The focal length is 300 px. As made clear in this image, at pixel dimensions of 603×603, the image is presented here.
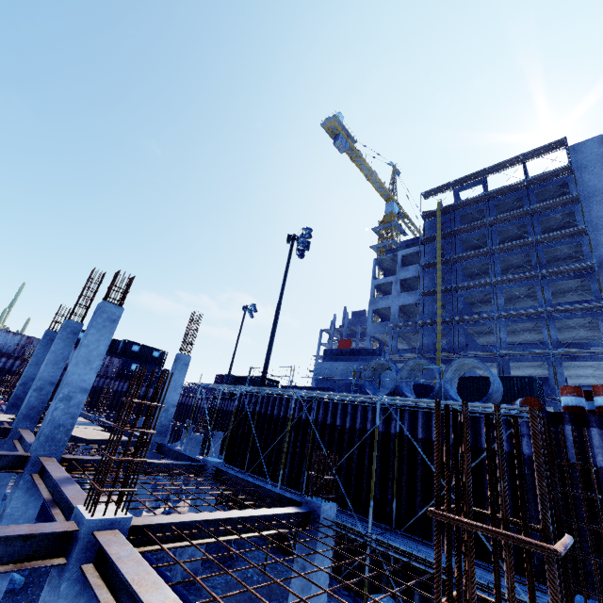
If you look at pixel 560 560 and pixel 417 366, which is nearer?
pixel 560 560

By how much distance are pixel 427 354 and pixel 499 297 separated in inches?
389

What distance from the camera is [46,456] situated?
24.5 ft

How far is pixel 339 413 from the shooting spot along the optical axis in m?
13.0

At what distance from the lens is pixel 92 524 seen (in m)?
4.03

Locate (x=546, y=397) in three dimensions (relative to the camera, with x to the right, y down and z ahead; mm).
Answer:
(21153, 8242, 25984)

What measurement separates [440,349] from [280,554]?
26.2 meters

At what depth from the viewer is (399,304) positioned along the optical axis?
40.8m

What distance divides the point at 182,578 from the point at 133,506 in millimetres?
5033

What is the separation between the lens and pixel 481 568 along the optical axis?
25.7 ft

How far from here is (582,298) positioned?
32.6m

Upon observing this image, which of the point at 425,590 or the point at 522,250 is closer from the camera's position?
the point at 425,590

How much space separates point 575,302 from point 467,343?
35.1 feet

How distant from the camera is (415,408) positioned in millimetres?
10805

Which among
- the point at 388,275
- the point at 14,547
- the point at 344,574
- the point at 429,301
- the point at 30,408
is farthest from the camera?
the point at 388,275

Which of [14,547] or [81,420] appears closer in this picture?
[14,547]

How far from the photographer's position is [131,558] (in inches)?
139

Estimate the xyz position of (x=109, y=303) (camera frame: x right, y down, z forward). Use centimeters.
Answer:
(-570, 7, 896)

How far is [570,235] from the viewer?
101ft

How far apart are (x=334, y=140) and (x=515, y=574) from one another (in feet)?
189

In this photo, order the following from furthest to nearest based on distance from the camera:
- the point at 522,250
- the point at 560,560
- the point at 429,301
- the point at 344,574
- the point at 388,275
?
the point at 388,275 > the point at 429,301 > the point at 522,250 > the point at 344,574 > the point at 560,560

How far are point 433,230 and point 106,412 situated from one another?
146 ft

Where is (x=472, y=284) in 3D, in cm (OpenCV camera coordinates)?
(1907, -194, 3362)
